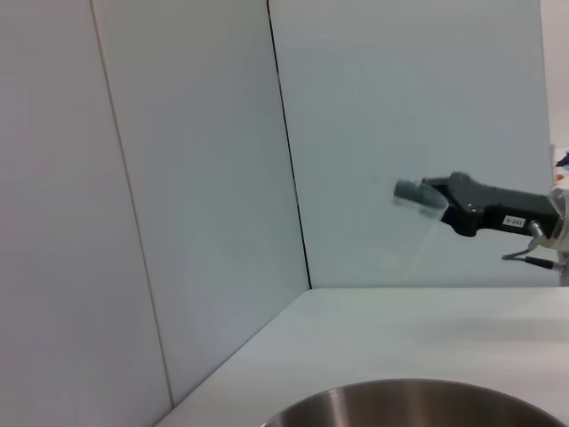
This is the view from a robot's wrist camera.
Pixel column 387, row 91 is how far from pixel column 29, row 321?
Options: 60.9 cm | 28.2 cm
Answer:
60.9 cm
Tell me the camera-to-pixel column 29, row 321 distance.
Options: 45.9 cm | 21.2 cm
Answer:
45.9 cm
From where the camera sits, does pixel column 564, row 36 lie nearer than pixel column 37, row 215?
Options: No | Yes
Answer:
No
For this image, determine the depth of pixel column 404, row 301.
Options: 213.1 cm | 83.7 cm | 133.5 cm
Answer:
83.7 cm
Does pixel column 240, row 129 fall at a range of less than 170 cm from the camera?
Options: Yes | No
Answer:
Yes
